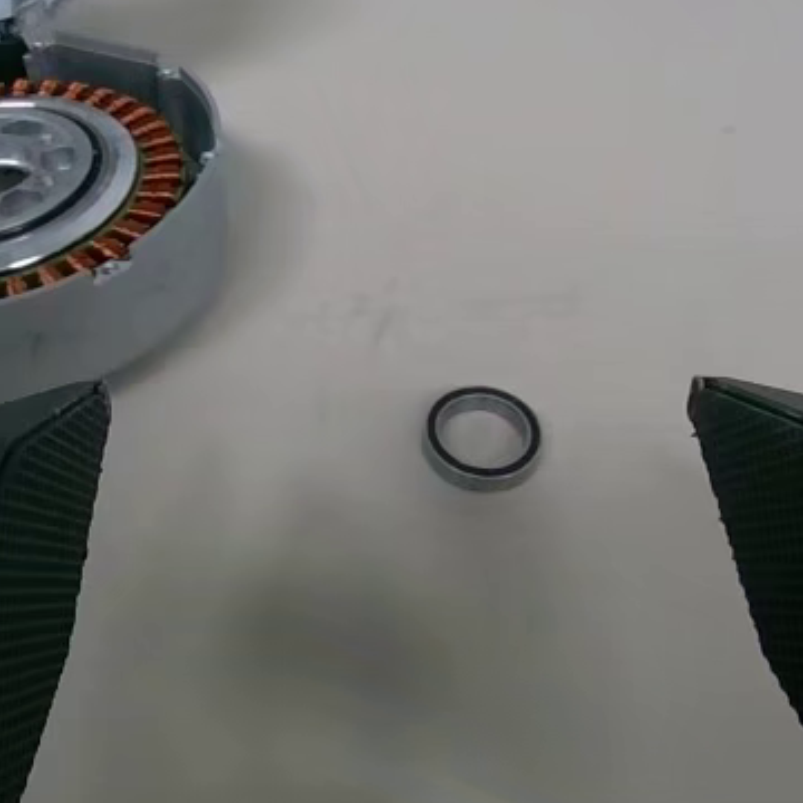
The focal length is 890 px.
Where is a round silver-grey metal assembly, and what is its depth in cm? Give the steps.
Location: (473, 400)
Opposite edges: (424, 439), (543, 439)
Size in pixels = 543 − 424 = 119 px
Real size ≈ 1.9 cm
Depth = focal length × real size ÷ size in pixels = 890 × 1.9 ÷ 119 = 14.2 cm
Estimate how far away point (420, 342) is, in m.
0.166
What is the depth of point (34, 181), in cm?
16.7
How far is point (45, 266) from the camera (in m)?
0.154
